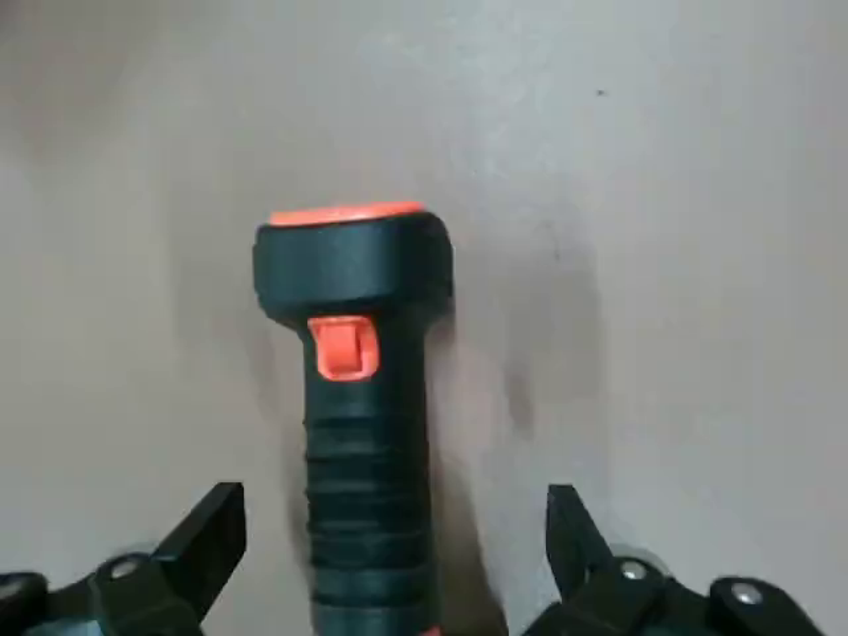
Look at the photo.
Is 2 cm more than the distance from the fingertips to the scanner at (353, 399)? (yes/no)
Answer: no
